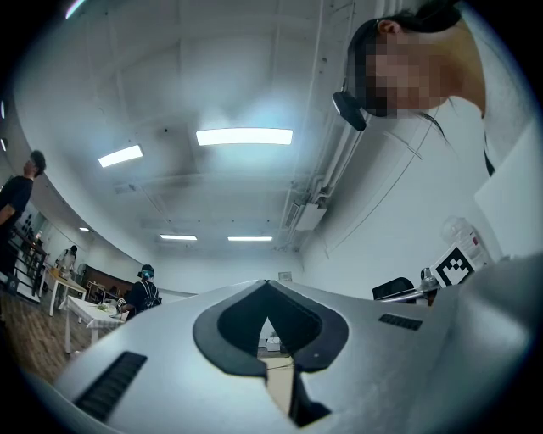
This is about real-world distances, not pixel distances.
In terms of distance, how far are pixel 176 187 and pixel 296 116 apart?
113.01 inches

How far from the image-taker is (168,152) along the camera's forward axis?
207.0 cm

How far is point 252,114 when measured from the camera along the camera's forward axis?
5.946 feet

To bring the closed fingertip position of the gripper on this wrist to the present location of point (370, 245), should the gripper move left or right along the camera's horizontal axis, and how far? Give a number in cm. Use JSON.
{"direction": "right", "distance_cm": 161.0}

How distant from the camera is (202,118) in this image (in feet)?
5.711

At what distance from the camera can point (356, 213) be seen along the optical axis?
2.050 metres

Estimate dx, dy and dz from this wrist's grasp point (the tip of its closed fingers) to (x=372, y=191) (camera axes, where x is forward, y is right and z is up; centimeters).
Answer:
(156.4, 160.5, 44.7)

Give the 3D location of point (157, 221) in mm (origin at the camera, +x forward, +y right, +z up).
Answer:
(3480, -3805, -161)

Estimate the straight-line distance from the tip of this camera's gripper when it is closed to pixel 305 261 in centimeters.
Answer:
466.1

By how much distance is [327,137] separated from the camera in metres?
1.776

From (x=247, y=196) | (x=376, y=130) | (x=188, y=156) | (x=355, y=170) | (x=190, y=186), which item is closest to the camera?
(x=376, y=130)

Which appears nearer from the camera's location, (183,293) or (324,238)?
(324,238)

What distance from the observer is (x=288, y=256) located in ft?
15.938

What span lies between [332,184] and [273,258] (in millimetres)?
3594

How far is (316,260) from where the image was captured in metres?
3.518

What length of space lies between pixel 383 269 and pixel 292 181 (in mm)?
2017

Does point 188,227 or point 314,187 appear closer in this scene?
point 314,187

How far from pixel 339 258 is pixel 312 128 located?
2717 millimetres

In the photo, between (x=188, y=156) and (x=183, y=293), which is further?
(x=183, y=293)

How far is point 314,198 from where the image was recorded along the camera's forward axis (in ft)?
8.059

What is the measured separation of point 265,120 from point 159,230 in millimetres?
4710

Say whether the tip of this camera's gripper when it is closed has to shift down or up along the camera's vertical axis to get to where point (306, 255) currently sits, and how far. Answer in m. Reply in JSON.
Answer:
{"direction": "down", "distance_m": 1.294}

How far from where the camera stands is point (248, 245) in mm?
4730

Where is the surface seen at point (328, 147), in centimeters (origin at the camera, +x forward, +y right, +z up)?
(220.0, 115.0, 137.9)

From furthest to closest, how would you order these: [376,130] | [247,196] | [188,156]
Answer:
[247,196]
[188,156]
[376,130]

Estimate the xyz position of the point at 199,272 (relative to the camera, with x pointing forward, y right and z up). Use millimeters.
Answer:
(4096, -2566, -2034)

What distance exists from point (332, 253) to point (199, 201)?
3558 mm
